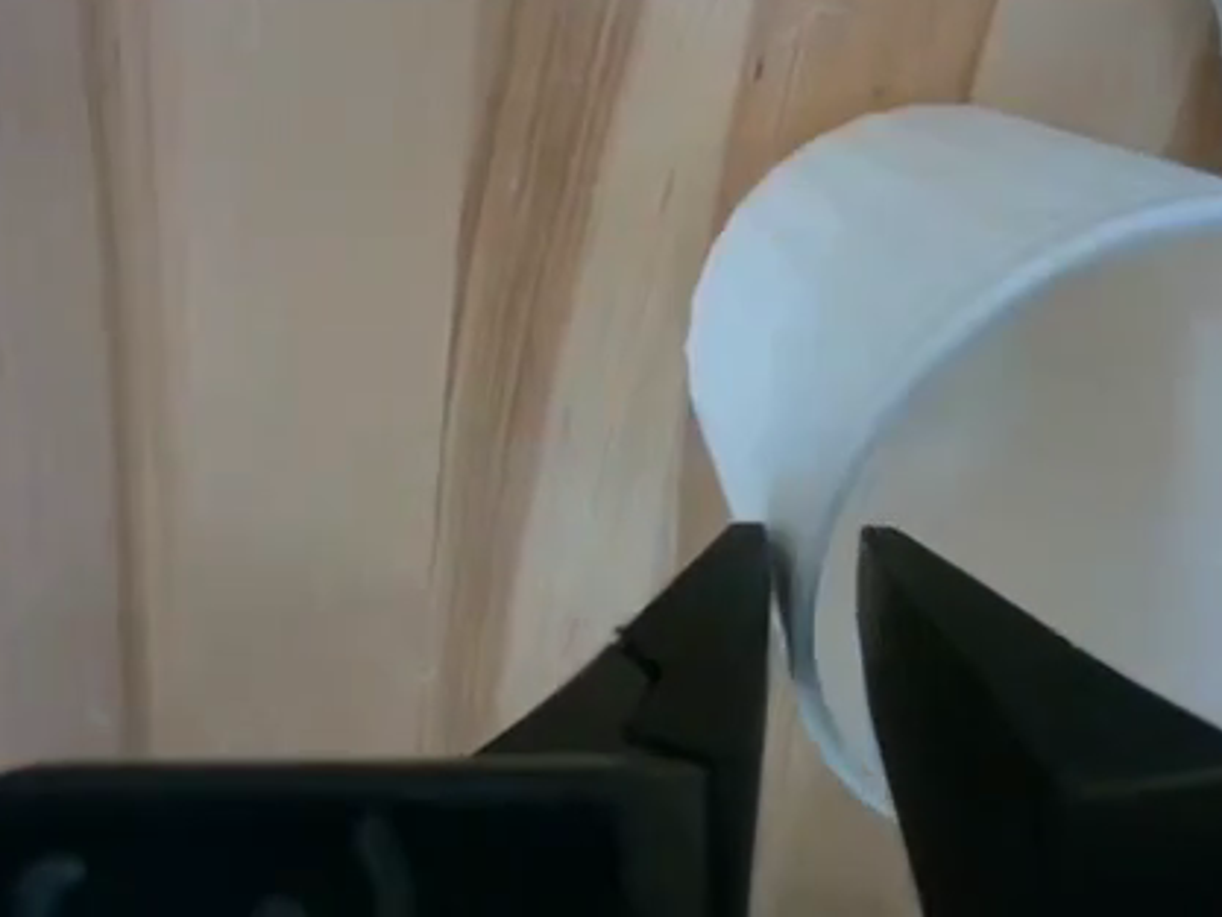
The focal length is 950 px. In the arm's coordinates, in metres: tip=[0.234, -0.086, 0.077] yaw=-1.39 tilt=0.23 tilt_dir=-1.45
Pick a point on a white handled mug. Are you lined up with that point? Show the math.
White handled mug: at (1109, 364)
Where the gripper would land: (690, 356)
Error right in the picture ≈ 0.065 m
Error up in the picture ≈ 0.005 m
Picture right, in the arm's axes = (cos(yaw), sin(yaw)) = (cos(-1.39), sin(-1.39)) = (0.180, -0.984)
Picture up, in the arm's axes = (-sin(yaw), cos(yaw)) = (0.984, 0.180)
Move = error right * picture right + error up * picture up = 0.065 * (0.180, -0.984) + 0.005 * (0.984, 0.180) = (0.017, -0.063) m
Target = tip + move = (0.234, -0.086) + (0.017, -0.063) = (0.251, -0.149) m
Distance to move = sqrt(0.017^2 + (-0.063)^2) = 0.065 m
Lined up (within 0.02 m)? 0.065 >= 0.02, so no
